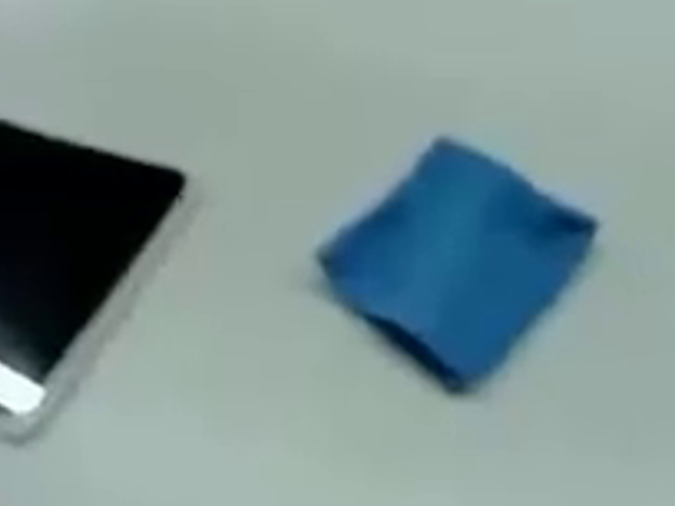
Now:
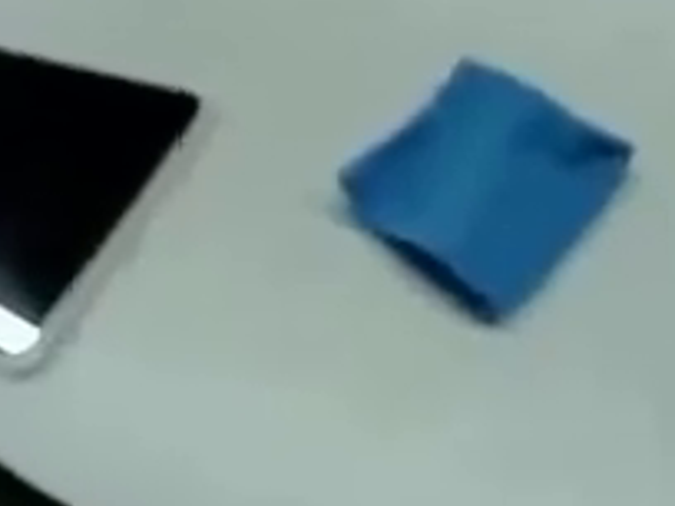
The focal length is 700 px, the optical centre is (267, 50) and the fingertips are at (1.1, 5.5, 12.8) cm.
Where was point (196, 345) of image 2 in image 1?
[186, 412]
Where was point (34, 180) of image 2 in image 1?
[29, 249]
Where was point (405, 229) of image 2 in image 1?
[383, 307]
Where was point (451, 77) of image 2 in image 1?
[427, 155]
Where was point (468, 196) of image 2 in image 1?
[442, 273]
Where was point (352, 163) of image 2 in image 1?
[330, 241]
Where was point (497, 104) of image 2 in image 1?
[471, 182]
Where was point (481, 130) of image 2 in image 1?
[455, 208]
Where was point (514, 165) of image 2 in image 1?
[485, 241]
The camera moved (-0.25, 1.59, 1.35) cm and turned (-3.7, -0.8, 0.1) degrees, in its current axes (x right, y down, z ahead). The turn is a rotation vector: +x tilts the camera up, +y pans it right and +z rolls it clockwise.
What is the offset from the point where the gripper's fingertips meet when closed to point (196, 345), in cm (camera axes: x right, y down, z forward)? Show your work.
In image 1: (186, 412)
Lens distortion: too large to triangulate
Depth by eye ≈ 23.5 cm
Right of the camera ≈ -2.5 cm
Down from the camera ≈ 10.6 cm
From the fingertips = (right, down, depth) - fingertips = (-2.5, 10.6, 23.5) - (1.1, 5.5, 12.8) = (-3.6, 5.1, 10.7) cm
If I closed now, would that point be between the fingertips? no
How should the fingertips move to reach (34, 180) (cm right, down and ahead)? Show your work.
In image 1: (29, 249)
Lens distortion: too large to triangulate
Depth by eye ≈ 30.6 cm
Right of the camera ≈ -10.7 cm
Down from the camera ≈ 6.0 cm
From the fingertips = (right, down, depth) - fingertips = (-10.7, 6.0, 30.6) - (1.1, 5.5, 12.8) = (-11.8, 0.5, 17.8) cm
If I closed now, would that point be between the fingertips? no
